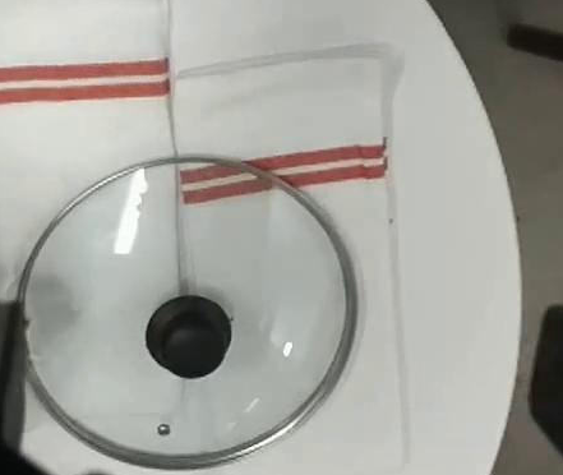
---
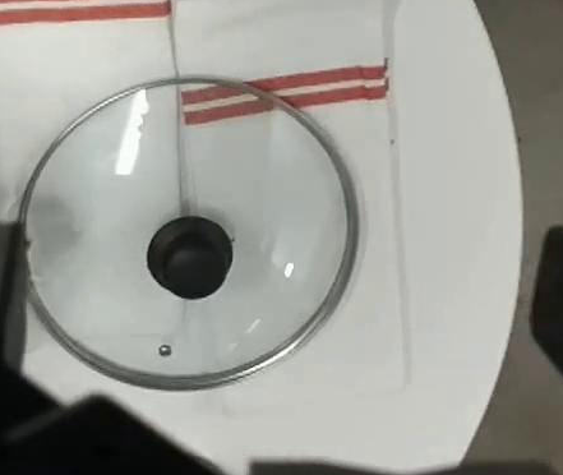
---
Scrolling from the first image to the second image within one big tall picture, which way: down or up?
down
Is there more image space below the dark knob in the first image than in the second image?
no
